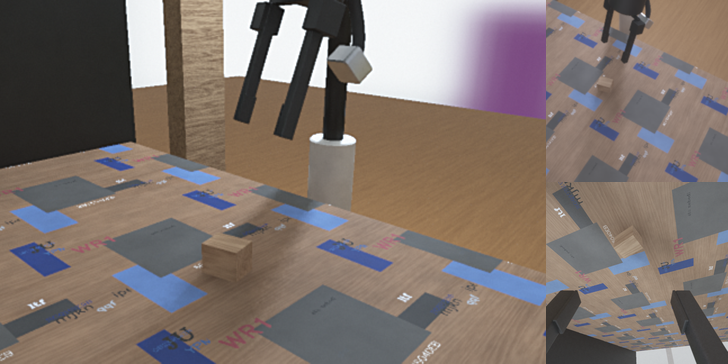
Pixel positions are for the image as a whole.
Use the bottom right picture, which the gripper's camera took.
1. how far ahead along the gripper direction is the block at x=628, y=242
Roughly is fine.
0.12 metres
